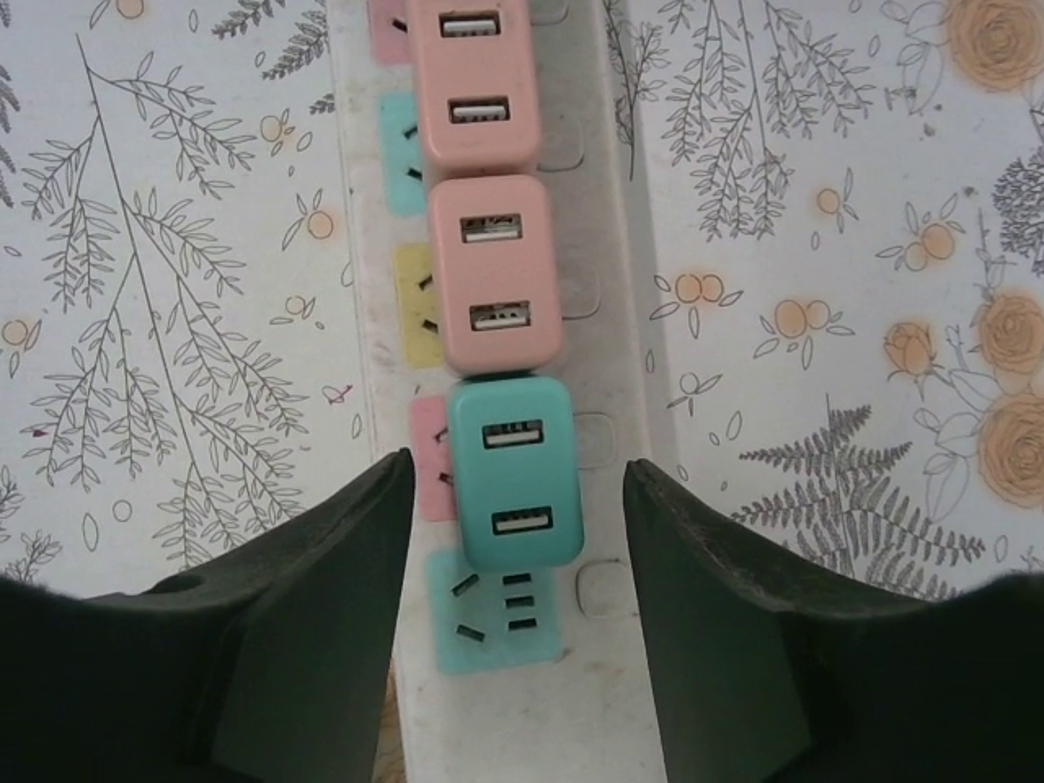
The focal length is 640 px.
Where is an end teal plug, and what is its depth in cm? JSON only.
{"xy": [517, 473], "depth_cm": 13.1}
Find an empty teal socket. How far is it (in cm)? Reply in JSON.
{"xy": [498, 612], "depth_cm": 17.6}
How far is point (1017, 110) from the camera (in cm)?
22.6
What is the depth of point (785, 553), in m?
0.09
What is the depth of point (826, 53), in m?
0.22
